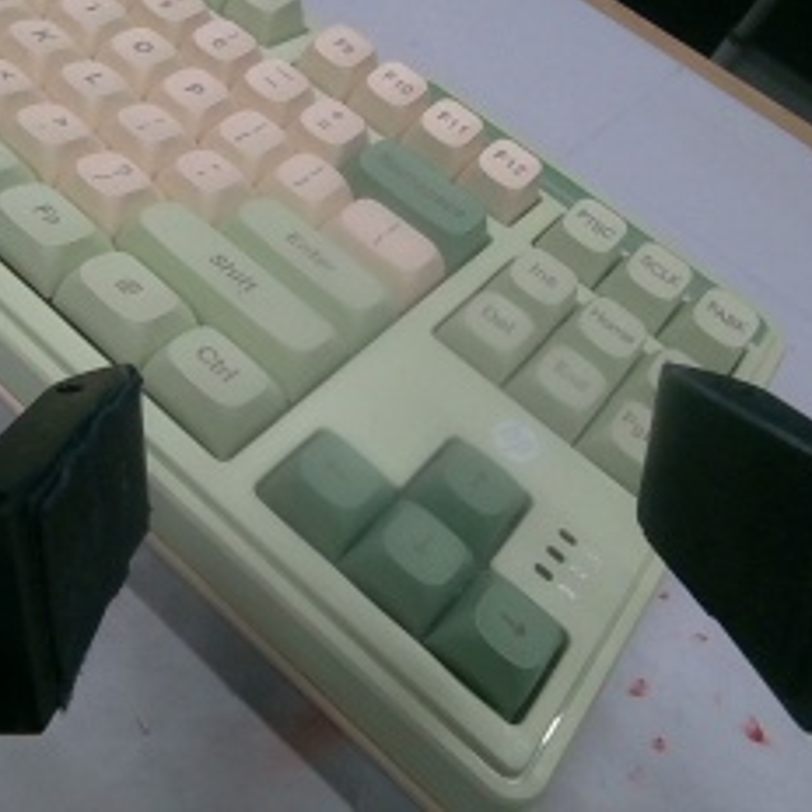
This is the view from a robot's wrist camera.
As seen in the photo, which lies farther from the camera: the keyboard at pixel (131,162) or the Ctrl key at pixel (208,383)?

The keyboard.

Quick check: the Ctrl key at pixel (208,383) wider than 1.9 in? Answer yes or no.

No.

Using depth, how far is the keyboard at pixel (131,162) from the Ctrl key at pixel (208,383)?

6 cm.

